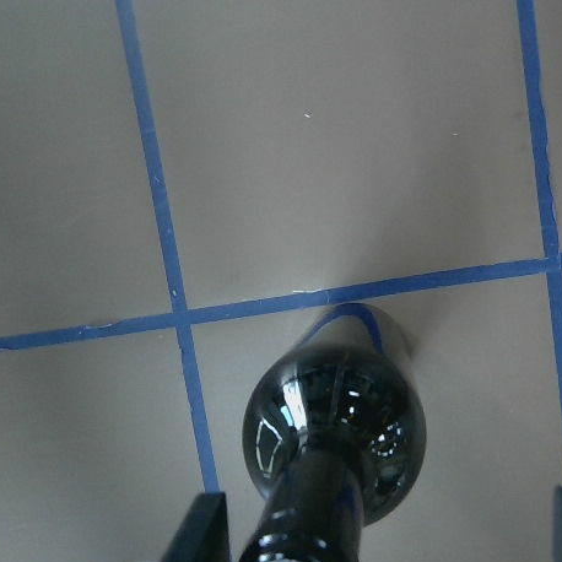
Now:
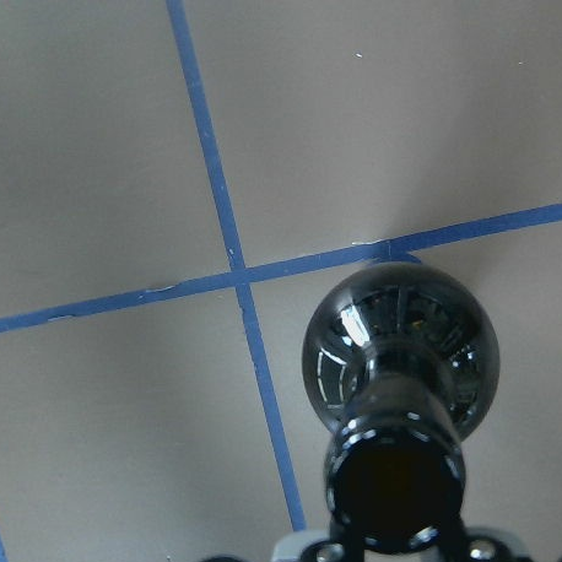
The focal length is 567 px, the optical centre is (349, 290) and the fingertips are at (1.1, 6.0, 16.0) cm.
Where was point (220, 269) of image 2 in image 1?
[162, 309]
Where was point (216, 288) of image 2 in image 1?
[157, 328]
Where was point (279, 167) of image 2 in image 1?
[226, 215]
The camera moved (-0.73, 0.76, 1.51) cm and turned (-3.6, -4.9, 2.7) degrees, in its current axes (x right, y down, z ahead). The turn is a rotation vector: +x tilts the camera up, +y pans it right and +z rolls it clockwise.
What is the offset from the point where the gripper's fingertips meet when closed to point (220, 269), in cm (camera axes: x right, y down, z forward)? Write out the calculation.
Same point in image 1: (162, 309)
Lens distortion: small
With the camera's turn undone = (162, 309) rotated by (3.6, 4.9, -2.7) degrees = (215, 281)
Shift in y = 281 - 269 = 12 px
Pixels from centre = 281 - 290 = -9 px
Depth = (focal length * move down - pixels from centre * move ahead) / shift = (567 * 0.76 - (-9) * 1.51) / 12 = (430.92 - (-13.59)) / 12 = 444.51 / 12 = 37.0 cm
Right of the camera = (x - centre x) * depth / focal length = (220 - 349) * 37.0 / 567 = -8.4 cm
Down from the camera = (y - centre y) * depth / focal length = (269 - 290) * 37.0 / 567 = -1.4 cm
Offset = (right, down, depth) - fingertips = (-8.4, -1.4, 37.0) - (1.1, 6.0, 16.0) = (-9.5, -7.4, 21.0) cm
Between the fingers? no
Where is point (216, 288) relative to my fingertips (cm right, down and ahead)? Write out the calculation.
Same point in image 1: (157, 328)
Lens distortion: small
With the camera's turn undone = (157, 328) rotated by (3.6, 4.9, -2.7) degrees = (211, 299)
Shift in y = 299 - 288 = 11 px
Pixels from centre = 299 - 290 = 9 px
Depth = (focal length * move down - pixels from centre * move ahead) / shift = (567 * 0.76 - 9 * 1.51) / 11 = (430.92 - 13.59) / 11 = 417.33 / 11 = 37.9 cm
Right of the camera = (x - centre x) * depth / focal length = (216 - 349) * 37.9 / 567 = -8.9 cm
Down from the camera = (y - centre y) * depth / focal length = (288 - 290) * 37.9 / 567 = -0.1 cm
Offset = (right, down, depth) - fingertips = (-8.9, -0.1, 37.9) - (1.1, 6.0, 16.0) = (-10.0, -6.1, 21.9) cm
Between the fingers? no
